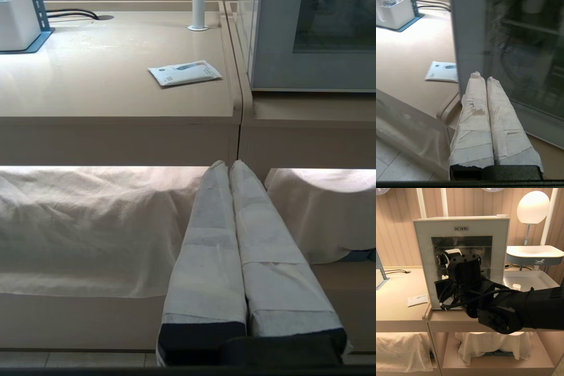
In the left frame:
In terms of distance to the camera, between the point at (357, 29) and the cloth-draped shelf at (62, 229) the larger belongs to the cloth-draped shelf at (62, 229).
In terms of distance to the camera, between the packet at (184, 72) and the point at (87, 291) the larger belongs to the point at (87, 291).
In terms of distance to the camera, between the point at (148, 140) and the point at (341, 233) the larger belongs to the point at (341, 233).
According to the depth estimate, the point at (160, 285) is eight hundred seventy-four millimetres from the camera.
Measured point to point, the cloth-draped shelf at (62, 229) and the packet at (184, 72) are four hundred ninety-six millimetres apart.
